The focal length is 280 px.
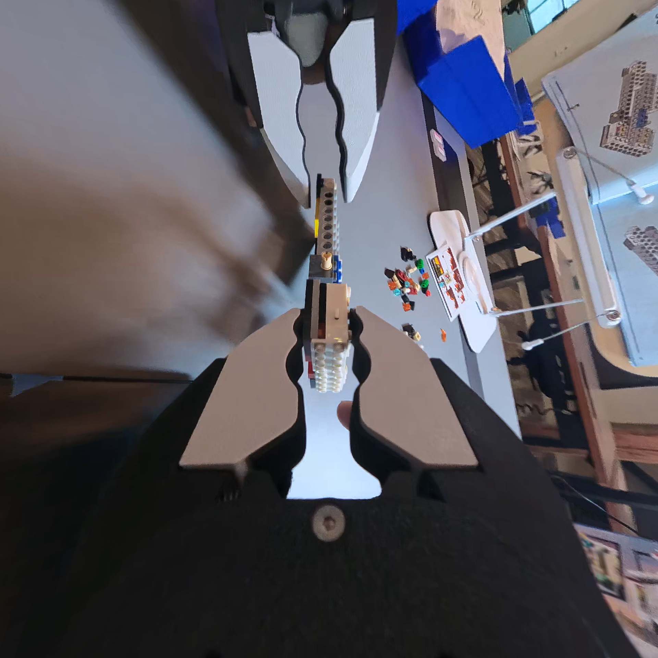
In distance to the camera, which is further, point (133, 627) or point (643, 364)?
point (643, 364)

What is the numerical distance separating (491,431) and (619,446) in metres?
2.753

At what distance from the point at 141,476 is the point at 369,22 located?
22.9cm

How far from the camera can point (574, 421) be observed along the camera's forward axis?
129.1 cm

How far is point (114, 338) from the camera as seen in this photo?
0.422 feet

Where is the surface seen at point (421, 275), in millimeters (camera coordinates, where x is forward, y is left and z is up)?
(356, -120, 70)

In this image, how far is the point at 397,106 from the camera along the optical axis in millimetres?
404

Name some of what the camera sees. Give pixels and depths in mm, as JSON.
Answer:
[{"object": "model", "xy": [326, 285], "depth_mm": 130}, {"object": "white stand", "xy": [478, 322], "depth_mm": 458}, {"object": "instruction book", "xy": [619, 199], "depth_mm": 303}]

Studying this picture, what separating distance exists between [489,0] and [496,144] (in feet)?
4.696

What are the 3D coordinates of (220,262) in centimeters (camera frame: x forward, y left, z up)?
(17.1, 6.7, 4.1)

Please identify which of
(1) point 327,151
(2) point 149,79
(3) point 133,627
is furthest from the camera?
(1) point 327,151

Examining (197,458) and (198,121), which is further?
(198,121)

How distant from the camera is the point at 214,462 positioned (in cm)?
6.3

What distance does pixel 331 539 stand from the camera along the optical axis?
0.050m

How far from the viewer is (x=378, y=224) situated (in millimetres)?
307

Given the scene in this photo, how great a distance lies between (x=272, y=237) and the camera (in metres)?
0.203

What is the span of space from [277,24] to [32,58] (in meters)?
0.117

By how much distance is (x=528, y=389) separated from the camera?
329.2cm
